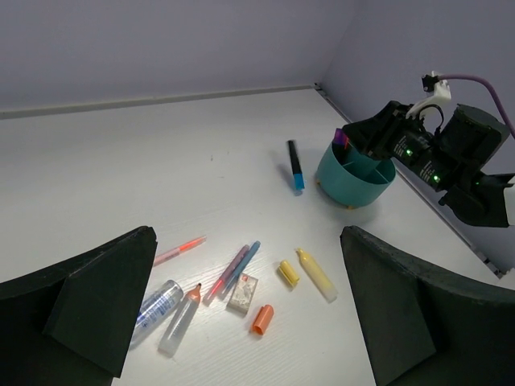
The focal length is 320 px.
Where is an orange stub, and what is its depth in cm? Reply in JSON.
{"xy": [265, 314], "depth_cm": 45.4}
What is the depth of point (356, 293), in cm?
13.1
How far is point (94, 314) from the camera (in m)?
0.10
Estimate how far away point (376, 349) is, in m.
0.11
